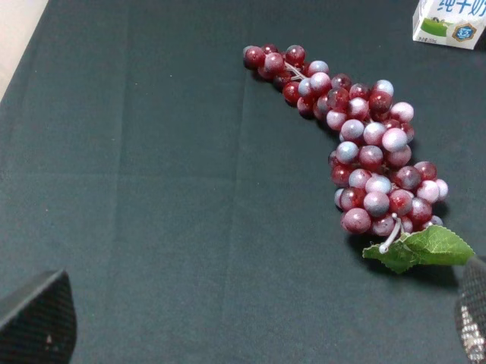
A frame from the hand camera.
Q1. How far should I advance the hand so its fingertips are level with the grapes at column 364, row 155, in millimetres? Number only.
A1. 242

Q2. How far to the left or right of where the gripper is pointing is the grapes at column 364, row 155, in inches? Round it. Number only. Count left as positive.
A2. -4

